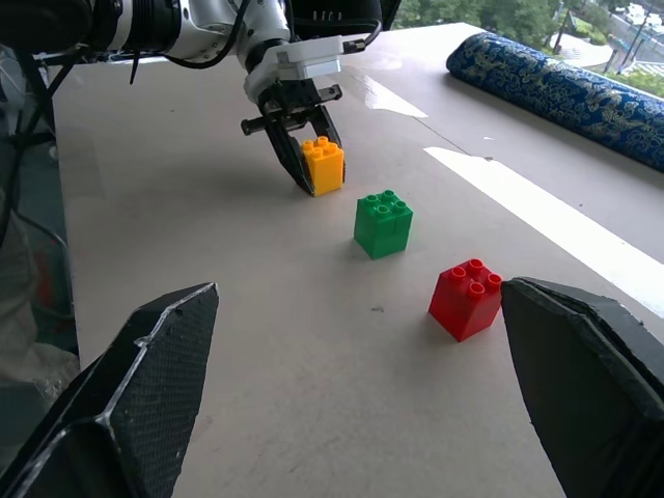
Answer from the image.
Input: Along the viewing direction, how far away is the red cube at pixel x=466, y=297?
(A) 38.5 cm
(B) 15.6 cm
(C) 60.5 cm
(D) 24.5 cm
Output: D
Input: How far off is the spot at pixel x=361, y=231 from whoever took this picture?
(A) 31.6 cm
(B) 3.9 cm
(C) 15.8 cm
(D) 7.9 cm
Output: A
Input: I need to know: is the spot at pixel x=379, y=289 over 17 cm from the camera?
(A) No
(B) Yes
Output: B
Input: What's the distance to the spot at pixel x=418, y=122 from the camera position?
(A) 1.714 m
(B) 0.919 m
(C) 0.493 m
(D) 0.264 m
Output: C
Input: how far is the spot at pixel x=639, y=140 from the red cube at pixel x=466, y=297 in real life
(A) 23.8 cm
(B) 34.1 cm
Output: B
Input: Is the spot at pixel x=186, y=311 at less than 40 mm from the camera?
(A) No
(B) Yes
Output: A
